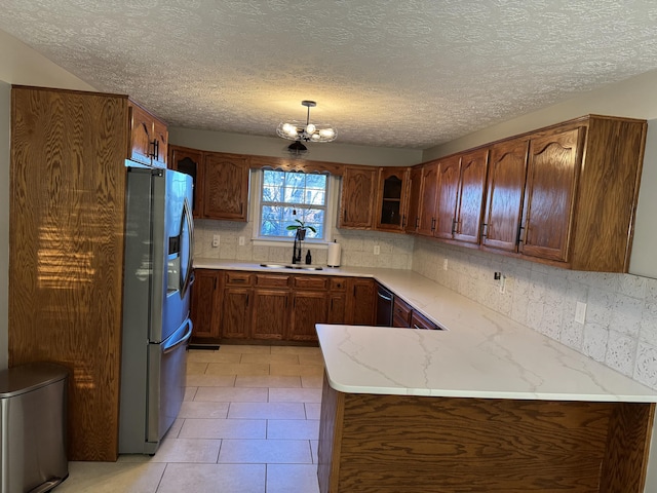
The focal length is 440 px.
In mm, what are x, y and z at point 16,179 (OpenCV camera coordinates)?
(-1633, -353, 2295)

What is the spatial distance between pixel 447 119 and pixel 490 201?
0.91 m

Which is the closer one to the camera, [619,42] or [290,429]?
[619,42]

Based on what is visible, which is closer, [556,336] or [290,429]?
[556,336]

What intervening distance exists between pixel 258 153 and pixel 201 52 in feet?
8.65

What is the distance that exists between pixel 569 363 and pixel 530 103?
5.25ft

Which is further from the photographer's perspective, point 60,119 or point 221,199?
point 221,199

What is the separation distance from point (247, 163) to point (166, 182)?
2294mm

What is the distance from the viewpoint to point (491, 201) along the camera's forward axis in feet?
9.22

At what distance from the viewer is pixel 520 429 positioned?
1.94 m

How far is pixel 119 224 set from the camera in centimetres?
239

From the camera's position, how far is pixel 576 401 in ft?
6.13

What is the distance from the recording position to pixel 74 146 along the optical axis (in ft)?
7.66

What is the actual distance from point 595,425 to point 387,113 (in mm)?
2386

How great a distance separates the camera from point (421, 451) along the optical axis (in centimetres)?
190

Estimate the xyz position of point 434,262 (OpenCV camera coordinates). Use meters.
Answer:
(1.11, 0.17, 4.55)

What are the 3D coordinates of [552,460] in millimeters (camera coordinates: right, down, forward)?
(1008, 962, 1967)

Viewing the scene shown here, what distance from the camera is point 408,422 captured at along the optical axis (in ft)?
6.20

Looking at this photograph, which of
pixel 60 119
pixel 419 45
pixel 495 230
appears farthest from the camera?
pixel 495 230

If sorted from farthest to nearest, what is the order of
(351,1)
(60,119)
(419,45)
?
(60,119) > (419,45) > (351,1)

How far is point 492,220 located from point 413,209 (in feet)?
5.76

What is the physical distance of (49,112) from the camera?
7.54 ft

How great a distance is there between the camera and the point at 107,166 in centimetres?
236
